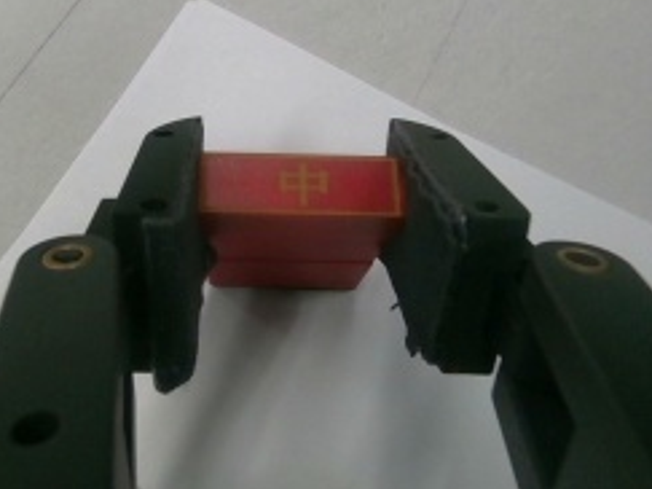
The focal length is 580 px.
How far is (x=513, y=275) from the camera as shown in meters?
0.085

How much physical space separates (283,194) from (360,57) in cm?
7.4

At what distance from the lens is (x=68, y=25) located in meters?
0.144

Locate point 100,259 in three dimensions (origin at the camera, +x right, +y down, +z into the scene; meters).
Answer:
(-0.030, 0.002, 0.074)

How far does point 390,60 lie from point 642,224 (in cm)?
7.2

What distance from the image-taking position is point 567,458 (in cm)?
6.9

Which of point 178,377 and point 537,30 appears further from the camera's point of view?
point 537,30

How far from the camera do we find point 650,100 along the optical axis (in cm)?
15.7

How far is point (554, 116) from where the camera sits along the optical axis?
15.2 cm

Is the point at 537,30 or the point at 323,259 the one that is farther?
the point at 537,30

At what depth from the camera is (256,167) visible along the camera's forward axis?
93 mm

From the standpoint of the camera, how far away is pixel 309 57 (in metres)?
0.149

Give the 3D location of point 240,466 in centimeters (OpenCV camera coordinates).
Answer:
(-1.8, 4.4, 11.7)

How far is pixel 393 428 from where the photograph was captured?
123 mm

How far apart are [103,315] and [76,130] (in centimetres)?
8.7

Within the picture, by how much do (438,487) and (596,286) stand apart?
0.063m

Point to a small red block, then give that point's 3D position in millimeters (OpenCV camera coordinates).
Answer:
[301, 218], at (-4, -4, 91)
